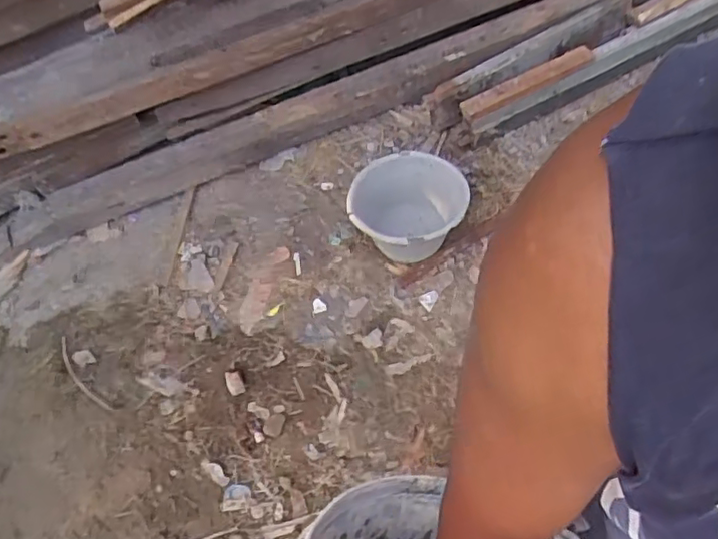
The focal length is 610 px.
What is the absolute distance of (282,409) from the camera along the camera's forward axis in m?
1.530

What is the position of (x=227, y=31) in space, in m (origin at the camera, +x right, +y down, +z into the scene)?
(-0.382, -0.693, 1.784)

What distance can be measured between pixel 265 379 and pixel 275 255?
1.137ft

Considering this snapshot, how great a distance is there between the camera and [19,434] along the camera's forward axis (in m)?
1.524

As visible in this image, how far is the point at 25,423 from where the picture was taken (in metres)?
1.535

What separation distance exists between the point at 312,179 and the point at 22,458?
1.045 metres

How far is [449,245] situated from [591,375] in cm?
148.2

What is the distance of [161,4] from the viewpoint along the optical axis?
5.200 ft

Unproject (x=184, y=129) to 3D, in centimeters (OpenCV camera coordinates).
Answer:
(-48.9, -39.2, 171.7)

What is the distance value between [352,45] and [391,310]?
82.3 centimetres

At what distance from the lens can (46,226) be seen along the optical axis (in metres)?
1.665

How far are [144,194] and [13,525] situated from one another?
0.889 meters

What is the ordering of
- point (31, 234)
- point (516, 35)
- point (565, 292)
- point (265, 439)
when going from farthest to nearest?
1. point (516, 35)
2. point (31, 234)
3. point (265, 439)
4. point (565, 292)

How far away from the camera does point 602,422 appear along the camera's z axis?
25.7 cm

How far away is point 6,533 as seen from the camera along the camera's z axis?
56.41 inches

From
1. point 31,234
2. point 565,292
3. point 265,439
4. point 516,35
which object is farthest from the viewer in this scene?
point 516,35

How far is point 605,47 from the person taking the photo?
78.30 inches

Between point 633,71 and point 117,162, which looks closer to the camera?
point 117,162

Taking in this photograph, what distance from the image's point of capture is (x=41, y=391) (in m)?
1.560

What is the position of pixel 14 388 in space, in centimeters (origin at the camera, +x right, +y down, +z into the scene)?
(-88.2, 30.4, 156.7)

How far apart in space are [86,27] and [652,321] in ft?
5.562

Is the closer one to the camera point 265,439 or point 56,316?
point 265,439

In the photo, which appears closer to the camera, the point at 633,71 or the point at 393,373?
the point at 393,373
